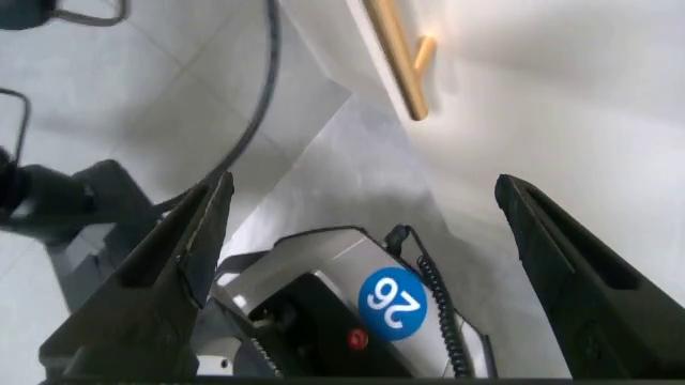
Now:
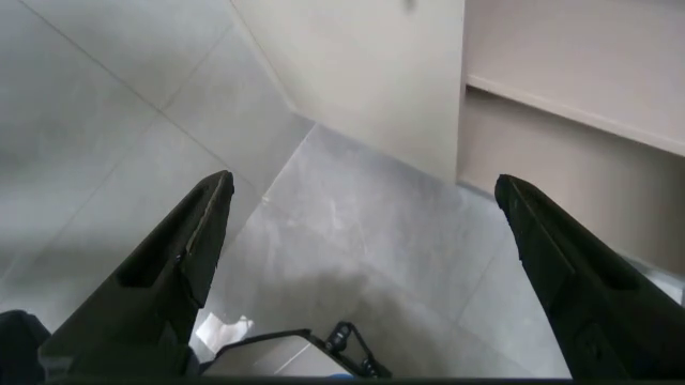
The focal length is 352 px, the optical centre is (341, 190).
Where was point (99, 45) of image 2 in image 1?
out of view
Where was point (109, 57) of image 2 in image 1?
out of view
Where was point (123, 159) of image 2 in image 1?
[193, 61]
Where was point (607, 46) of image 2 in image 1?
out of view
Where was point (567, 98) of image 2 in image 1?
out of view
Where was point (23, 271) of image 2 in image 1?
[120, 155]
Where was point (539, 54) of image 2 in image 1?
out of view
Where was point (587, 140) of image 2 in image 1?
out of view
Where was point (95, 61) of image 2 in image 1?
out of view
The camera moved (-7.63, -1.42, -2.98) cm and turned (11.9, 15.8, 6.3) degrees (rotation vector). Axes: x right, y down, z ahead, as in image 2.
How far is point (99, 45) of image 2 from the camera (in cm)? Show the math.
Match in image 1: out of view, so can't triangulate
Depth: about 45.3 cm
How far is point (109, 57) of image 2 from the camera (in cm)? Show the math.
Match in image 1: out of view, so can't triangulate
Depth: about 46.9 cm
